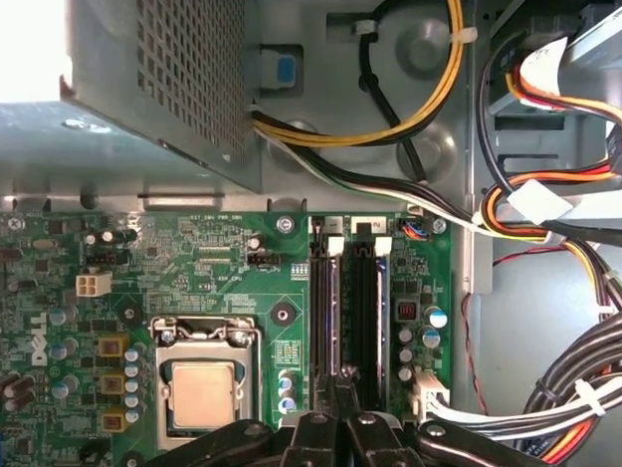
(1) Where along the depth axis is the motherboard near (222, 264), counting from the camera?
Options: 190 millimeters | 92 millimeters | 388 millimeters | 45 millimeters
Solution: 190 millimeters
(2) Where along the depth axis is pixel (567, 376), counting from the camera?
Options: 270 millimeters | 139 millimeters
Solution: 139 millimeters
(3) Where along the depth axis is pixel (310, 40), counting from the camera?
Options: 392 millimeters | 197 millimeters | 778 millimeters | 1544 millimeters
Solution: 197 millimeters
(4) Where along the depth axis is pixel (314, 158), counting from the camera?
Options: 768 millimeters | 1592 millimeters | 179 millimeters | 371 millimeters
Solution: 179 millimeters
